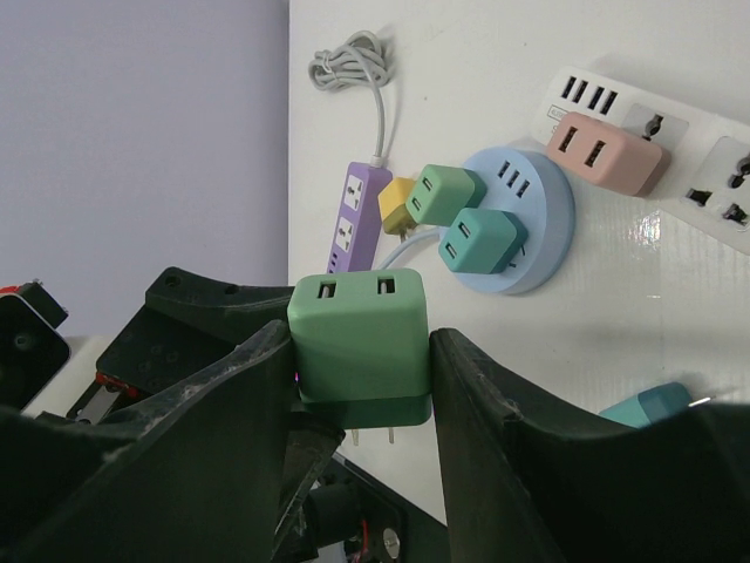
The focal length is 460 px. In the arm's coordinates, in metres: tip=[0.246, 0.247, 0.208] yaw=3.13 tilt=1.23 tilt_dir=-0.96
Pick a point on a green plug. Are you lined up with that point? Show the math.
Green plug: pixel (358, 340)
Spot straight below the gripper: (678, 312)
Gap right in the picture ≈ 0.019 m (as if seen from straight overhead; perspective puts the point's pixel left of the landing spot)
Gap up in the picture ≈ 0.001 m
Picture right, in the arm's axes = (cos(yaw), sin(yaw)) = (cos(3.13), sin(3.13)) = (-1.000, 0.012)
Picture up, in the arm's axes = (-sin(yaw), cos(yaw)) = (-0.012, -1.000)
Move = gap right × picture right + gap up × picture up = 0.019 × (-1.000, 0.012) + 0.001 × (-0.012, -1.000) = (-0.019, -0.001) m
Goal = tip + move = (0.246, 0.247) + (-0.019, -0.001) = (0.227, 0.246) m
Distance to move = √((-0.019)² + (-0.001)²) = 0.019 m
Lined up (within 0.02 m)? 0.019 < 0.02, so yes
